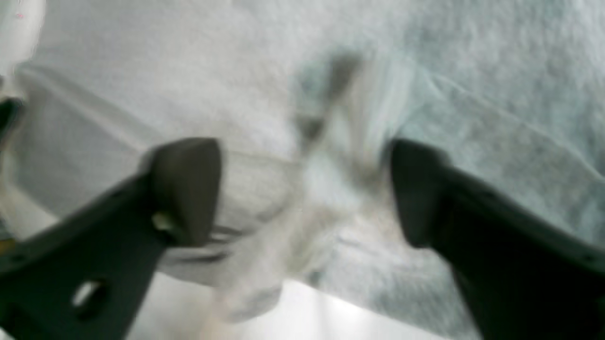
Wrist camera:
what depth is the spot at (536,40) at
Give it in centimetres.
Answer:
Approximately 13.0 cm.
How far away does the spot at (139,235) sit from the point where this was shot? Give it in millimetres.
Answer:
Approximately 69 mm.
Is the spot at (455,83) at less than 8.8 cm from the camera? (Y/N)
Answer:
N.
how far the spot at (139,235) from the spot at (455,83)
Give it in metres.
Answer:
Approximately 0.165 m.
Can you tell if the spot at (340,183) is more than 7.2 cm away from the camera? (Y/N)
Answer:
Y.
